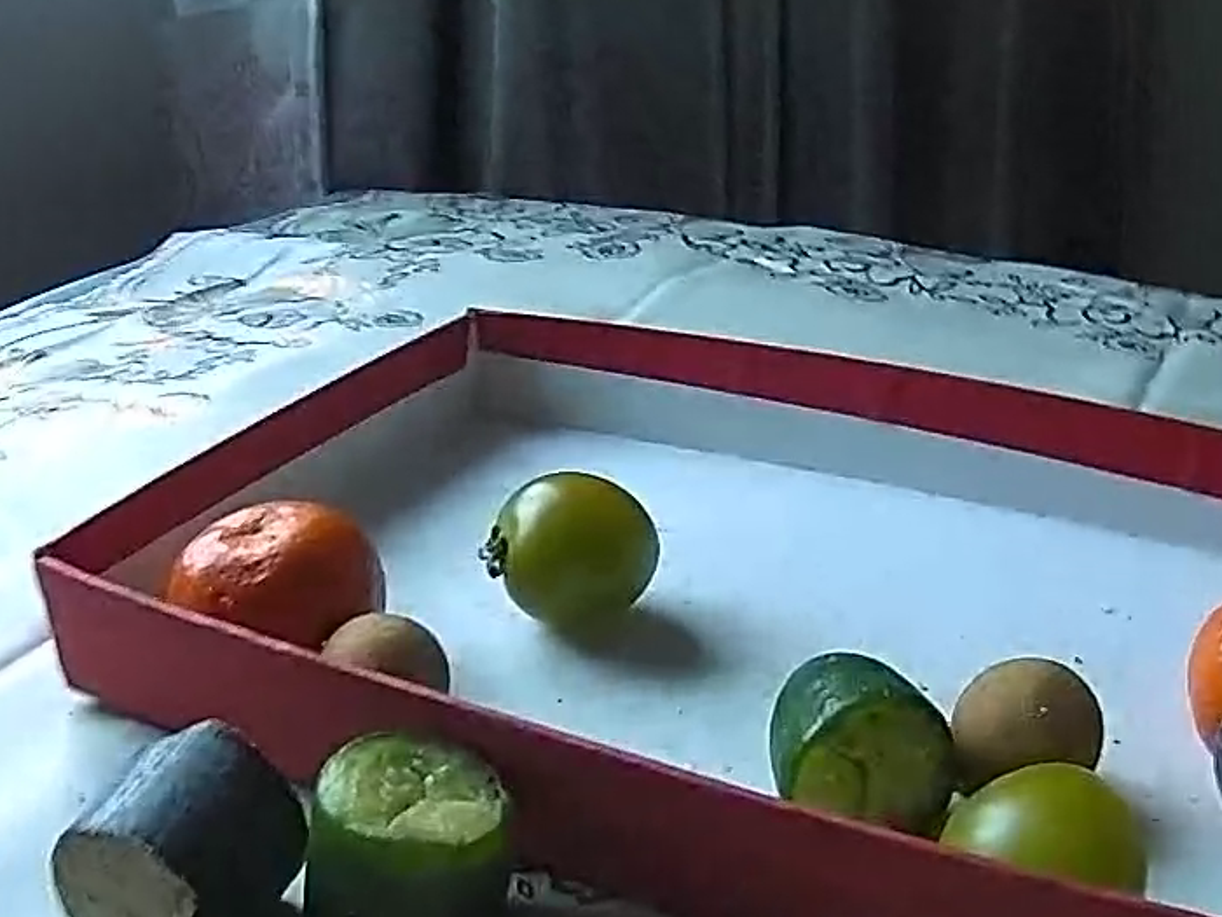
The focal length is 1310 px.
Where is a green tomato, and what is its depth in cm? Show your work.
Pixel: (568, 549)
Opposite edges: (515, 491), (631, 607)
Apparent size = √((631 − 515)² + (607 − 491)²) = 164 px
Physical size ≈ 3.6 cm
Depth = focal length × physical size ÷ apparent size = 1310 × 3.6 ÷ 164 = 28.8 cm
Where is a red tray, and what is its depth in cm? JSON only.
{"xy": [1004, 517], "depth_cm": 33.5}
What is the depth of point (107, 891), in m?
0.200
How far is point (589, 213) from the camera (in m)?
0.664
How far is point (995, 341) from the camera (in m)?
0.474
